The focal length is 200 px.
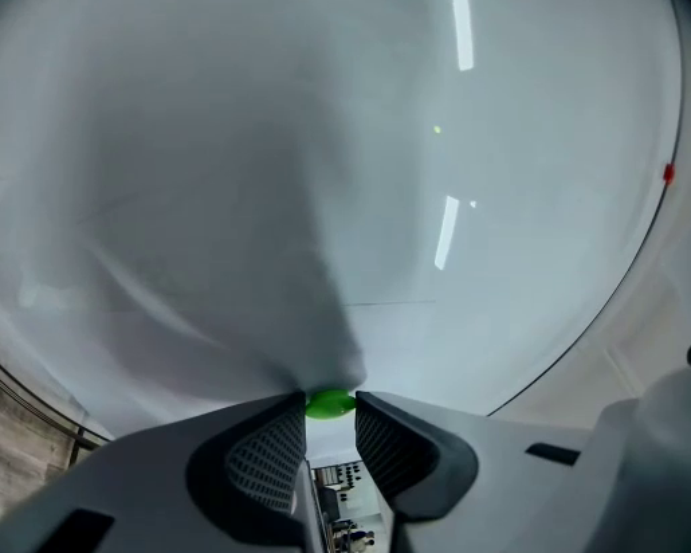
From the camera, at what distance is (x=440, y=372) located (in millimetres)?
118

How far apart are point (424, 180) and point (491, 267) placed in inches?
1.95

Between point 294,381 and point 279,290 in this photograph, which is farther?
point 294,381

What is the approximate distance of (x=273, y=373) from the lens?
85 mm

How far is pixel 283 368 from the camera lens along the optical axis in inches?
3.15

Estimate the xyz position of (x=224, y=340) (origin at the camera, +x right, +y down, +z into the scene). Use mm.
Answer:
(-44, 23, 64)

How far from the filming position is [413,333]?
0.08 m

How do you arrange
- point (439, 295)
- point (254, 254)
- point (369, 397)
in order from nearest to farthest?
point (254, 254), point (439, 295), point (369, 397)

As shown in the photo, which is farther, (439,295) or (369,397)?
(369,397)

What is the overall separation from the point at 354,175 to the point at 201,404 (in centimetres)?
13.7

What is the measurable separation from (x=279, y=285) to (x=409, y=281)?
0.136 feet

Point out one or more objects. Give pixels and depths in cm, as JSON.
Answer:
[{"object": "green magnet", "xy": [329, 404], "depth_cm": 10.3}]

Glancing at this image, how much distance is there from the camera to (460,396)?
0.18m

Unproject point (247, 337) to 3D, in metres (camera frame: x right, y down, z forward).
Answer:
(-0.035, 0.022, 0.066)

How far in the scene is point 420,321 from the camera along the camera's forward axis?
80 millimetres

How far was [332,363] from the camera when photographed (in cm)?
8.5

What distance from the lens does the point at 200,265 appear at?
4.8 cm
